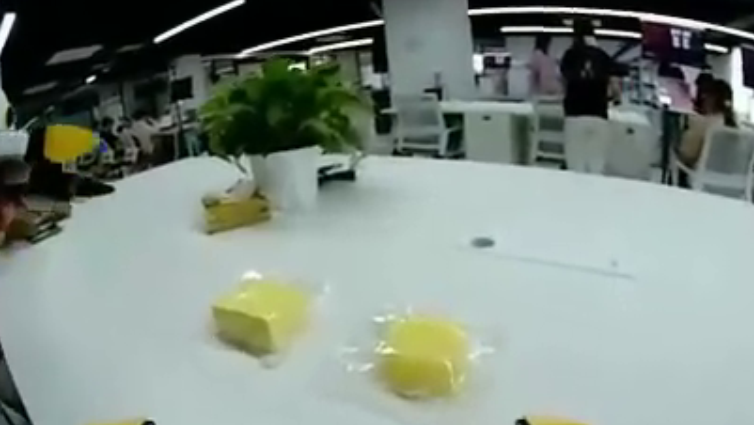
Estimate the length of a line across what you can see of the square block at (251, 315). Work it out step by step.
True size ≈ 10.8 cm
Edge pixels: (213, 315), (309, 315)
Size in the image = 309 - 213 = 96 px
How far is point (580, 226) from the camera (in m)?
0.603
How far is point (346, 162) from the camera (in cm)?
110.4
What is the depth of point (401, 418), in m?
0.299
